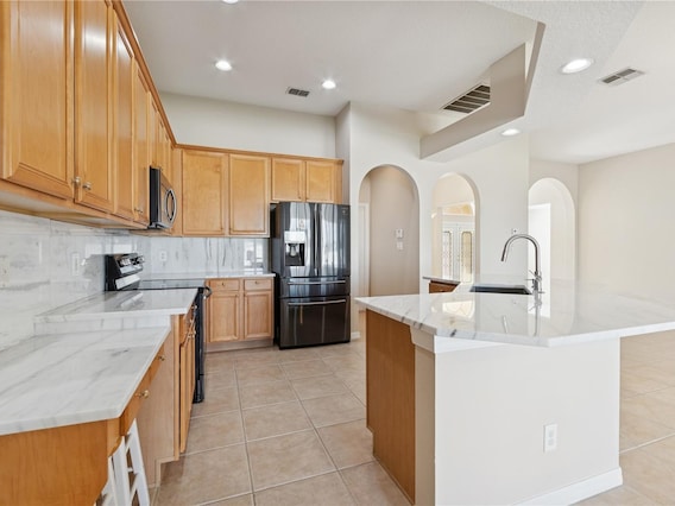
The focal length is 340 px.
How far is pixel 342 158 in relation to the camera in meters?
4.69

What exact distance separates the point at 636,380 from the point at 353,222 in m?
3.32

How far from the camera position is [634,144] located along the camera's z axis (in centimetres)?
607

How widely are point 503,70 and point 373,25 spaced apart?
4.68 feet

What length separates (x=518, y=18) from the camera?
9.08 ft

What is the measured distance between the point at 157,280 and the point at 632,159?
27.6 ft

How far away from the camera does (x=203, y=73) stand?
3.79 meters

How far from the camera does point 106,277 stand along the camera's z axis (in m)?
2.47

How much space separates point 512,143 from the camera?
522cm

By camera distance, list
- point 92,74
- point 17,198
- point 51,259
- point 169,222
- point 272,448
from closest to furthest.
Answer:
point 17,198 → point 92,74 → point 51,259 → point 272,448 → point 169,222

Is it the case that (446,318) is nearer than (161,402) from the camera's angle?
Yes

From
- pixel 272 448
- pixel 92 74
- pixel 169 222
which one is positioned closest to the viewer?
pixel 92 74

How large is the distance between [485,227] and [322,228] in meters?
2.49

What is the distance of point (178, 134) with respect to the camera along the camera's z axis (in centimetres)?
434

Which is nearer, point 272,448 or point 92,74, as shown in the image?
point 92,74

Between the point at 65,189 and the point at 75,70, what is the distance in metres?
0.44

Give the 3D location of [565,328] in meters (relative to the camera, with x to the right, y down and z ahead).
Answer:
(0.77, 0.25, 1.14)

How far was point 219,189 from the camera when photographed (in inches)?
168

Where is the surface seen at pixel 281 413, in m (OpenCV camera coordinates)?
(-0.42, 1.20, 2.56)

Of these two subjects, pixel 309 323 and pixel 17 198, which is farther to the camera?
pixel 309 323

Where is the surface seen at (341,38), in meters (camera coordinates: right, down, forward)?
(0.04, -1.96, 3.11)

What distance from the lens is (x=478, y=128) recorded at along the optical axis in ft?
12.1

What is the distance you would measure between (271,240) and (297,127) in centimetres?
165
